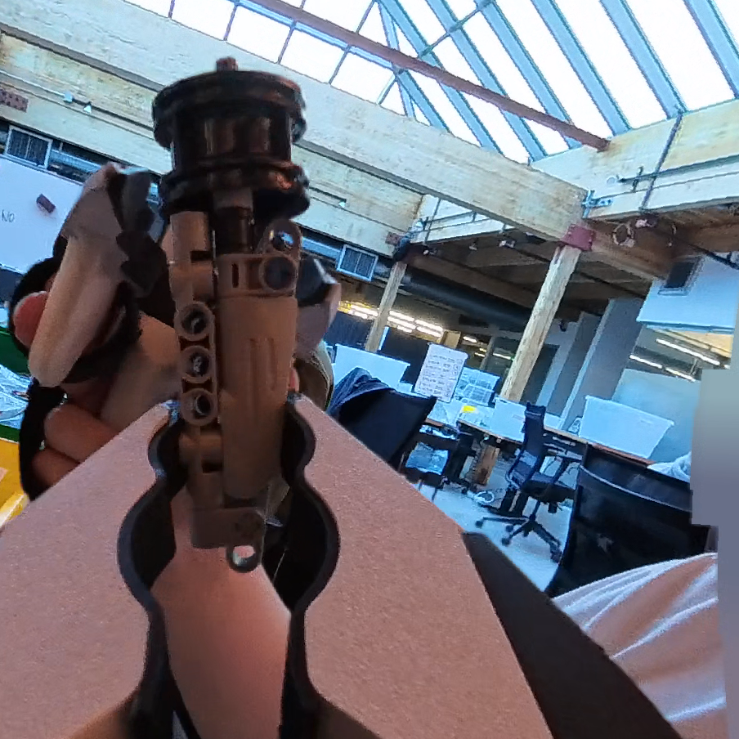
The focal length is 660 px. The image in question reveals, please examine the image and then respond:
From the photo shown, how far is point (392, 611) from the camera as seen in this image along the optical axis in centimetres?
8.1

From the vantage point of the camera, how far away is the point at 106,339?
0.705 feet

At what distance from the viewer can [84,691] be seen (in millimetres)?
63

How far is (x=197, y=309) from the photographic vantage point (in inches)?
4.79

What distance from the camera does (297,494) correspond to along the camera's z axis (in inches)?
4.09

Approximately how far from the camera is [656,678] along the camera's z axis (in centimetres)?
32.8
